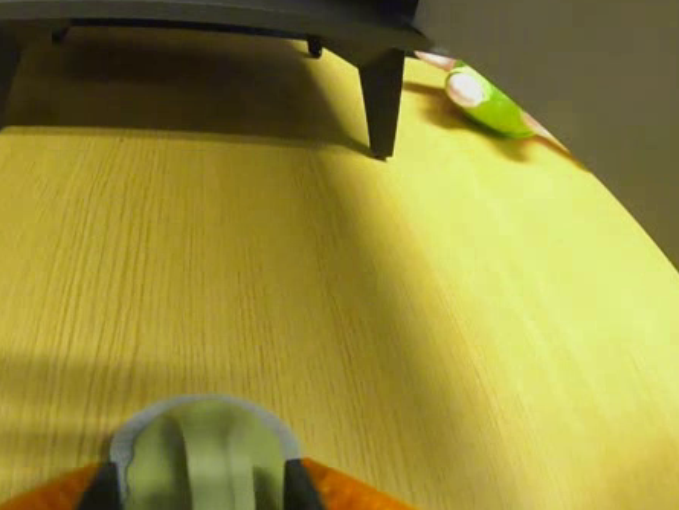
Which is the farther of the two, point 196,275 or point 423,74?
point 423,74

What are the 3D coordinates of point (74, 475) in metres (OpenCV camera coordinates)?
(-0.073, 0.077, 0.116)

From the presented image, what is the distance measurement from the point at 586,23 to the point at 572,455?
241 millimetres

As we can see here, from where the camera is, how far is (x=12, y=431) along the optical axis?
15.5cm

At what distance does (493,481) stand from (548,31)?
0.795 ft

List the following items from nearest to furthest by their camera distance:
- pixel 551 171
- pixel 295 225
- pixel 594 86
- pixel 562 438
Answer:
1. pixel 594 86
2. pixel 562 438
3. pixel 295 225
4. pixel 551 171

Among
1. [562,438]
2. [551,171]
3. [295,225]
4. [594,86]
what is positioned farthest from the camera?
[551,171]

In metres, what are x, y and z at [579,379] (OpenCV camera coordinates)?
(0.156, 0.086, 0.274)

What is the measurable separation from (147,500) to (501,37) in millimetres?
289

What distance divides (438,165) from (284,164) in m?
0.141

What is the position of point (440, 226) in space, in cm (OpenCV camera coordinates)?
(7.3, -2.2, 34.5)

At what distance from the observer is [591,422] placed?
25.1cm

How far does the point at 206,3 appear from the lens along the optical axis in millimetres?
257

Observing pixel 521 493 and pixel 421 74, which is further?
pixel 421 74

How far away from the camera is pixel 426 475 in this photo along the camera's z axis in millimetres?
201

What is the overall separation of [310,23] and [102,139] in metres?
0.178

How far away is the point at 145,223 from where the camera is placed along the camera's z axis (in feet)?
0.876

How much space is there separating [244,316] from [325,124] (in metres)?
0.243

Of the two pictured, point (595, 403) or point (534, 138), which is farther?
point (534, 138)

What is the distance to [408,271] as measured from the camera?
0.300m

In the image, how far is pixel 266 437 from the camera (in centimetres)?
15.5

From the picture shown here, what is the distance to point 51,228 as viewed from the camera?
24.3 centimetres

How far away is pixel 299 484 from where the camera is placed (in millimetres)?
128
